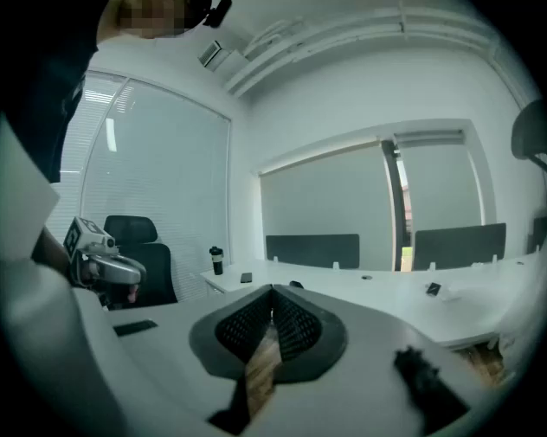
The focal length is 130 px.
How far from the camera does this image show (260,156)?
1.383m

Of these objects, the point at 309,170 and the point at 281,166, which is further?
the point at 281,166

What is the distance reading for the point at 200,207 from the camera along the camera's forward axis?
1.043 meters

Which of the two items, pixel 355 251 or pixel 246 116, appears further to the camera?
pixel 246 116

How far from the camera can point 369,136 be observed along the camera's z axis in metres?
0.820

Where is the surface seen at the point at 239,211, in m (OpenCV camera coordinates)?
(-0.361, -0.073, 1.350)

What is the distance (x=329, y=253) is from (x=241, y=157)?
1355 mm

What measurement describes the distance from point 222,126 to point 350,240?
5.493ft

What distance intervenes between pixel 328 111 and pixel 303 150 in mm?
432

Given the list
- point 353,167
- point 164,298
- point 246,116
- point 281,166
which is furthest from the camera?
point 246,116

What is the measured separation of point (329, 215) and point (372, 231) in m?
0.374

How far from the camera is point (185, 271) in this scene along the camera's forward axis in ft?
2.890

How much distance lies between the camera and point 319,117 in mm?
968

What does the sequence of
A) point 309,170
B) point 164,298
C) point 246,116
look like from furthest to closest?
point 246,116 > point 309,170 > point 164,298

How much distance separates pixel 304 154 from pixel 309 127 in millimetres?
256

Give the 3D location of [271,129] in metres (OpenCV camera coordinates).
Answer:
(-0.025, -1.007, 1.307)

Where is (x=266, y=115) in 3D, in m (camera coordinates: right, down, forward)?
(-0.092, -1.277, 1.372)

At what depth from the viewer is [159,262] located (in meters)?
0.670

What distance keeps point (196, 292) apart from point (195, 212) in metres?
0.680

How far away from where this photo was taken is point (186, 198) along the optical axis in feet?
3.123

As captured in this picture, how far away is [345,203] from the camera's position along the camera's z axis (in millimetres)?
989

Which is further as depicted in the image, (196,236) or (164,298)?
(196,236)

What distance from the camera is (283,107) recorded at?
4.003 feet
